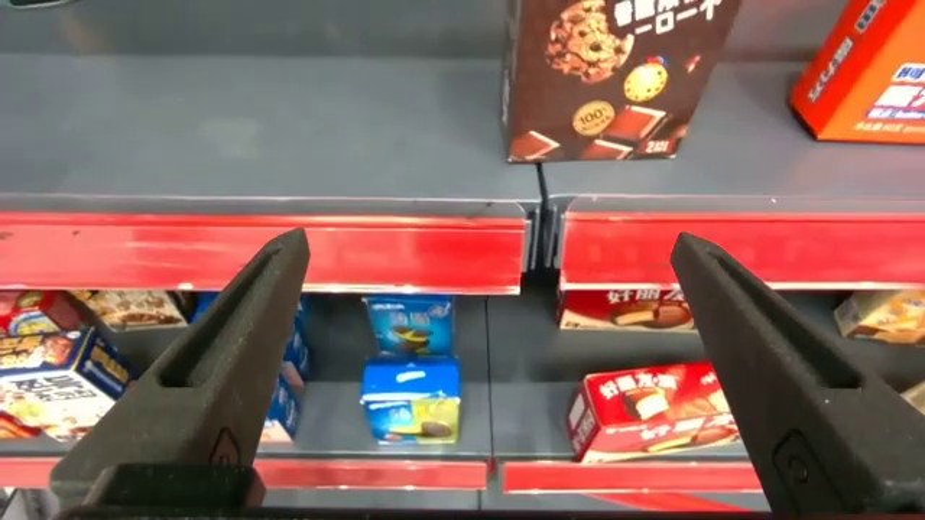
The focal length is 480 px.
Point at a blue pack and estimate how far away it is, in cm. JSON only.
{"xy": [409, 317], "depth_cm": 55.7}
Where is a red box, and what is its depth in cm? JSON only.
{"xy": [646, 412], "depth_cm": 48.7}
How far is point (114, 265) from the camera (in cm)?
24.2
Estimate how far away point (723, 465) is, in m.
0.562
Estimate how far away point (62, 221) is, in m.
0.230
